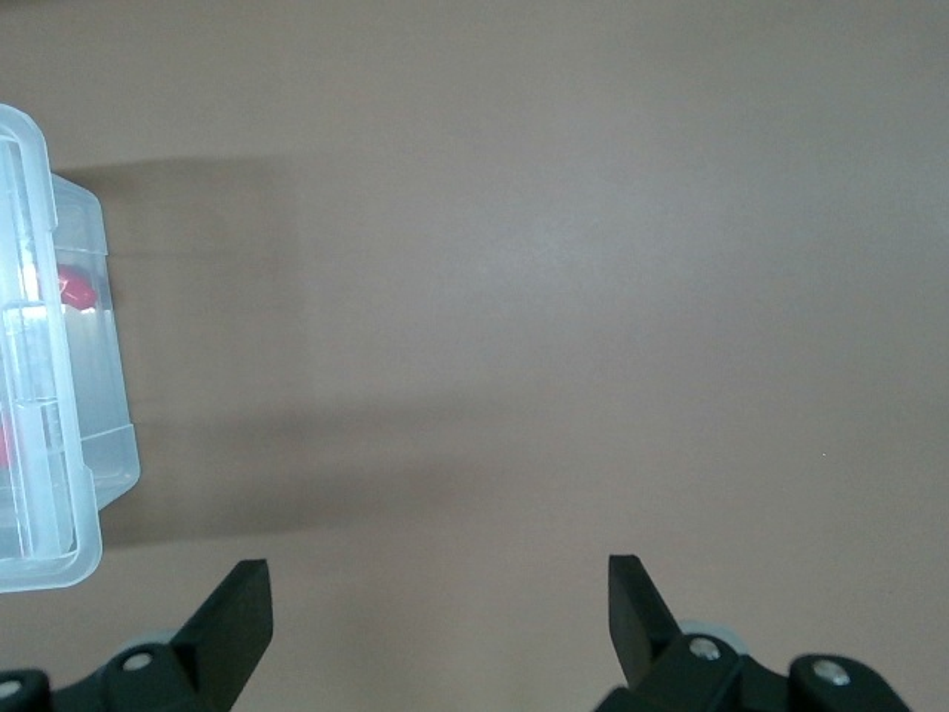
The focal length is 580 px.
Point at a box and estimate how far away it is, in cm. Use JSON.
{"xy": [67, 436], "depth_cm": 49.6}
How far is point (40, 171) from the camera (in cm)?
45.8
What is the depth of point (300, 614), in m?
0.672
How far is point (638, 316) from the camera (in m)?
0.636
